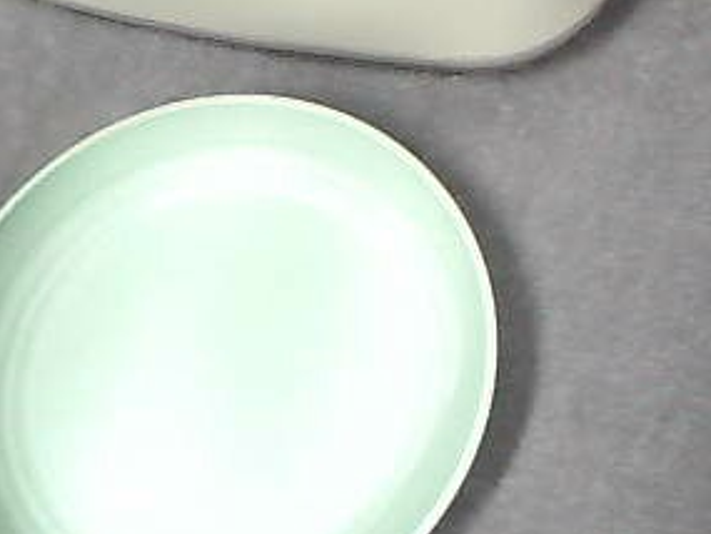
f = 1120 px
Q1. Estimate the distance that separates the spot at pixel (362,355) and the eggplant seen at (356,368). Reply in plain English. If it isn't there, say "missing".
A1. missing

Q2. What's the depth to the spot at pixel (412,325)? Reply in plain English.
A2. Roughly 383 millimeters from the viewpoint.

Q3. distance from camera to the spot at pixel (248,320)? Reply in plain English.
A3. Roughly 397 millimeters from the viewpoint.

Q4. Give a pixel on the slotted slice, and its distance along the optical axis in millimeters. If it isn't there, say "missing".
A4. missing

